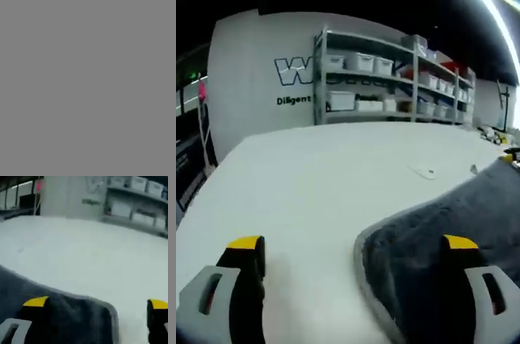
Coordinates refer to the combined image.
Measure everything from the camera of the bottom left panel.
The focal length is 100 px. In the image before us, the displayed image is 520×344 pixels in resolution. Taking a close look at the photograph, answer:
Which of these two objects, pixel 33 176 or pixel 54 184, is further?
pixel 33 176

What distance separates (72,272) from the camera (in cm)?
20.6

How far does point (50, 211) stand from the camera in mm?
2360

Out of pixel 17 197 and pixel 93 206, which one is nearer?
pixel 93 206

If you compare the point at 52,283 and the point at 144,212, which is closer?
the point at 52,283

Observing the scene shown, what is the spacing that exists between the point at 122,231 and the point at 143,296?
463 millimetres

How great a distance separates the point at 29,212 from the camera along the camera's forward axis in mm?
2162

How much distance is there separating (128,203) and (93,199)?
0.816 m

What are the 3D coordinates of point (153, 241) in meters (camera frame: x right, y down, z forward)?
(0.368, -0.095, 0.455)

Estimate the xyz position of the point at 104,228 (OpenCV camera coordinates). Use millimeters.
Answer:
(115, -184, 565)

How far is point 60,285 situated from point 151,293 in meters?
0.168

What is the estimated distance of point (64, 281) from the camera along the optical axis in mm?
180

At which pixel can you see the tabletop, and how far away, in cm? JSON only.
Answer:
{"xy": [127, 263], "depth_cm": 24.9}

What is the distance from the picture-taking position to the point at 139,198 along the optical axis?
176.2 cm

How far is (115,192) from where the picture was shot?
1862 mm

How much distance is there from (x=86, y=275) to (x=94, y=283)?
24mm

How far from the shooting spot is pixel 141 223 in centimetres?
164.0

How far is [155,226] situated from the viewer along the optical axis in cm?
163.7
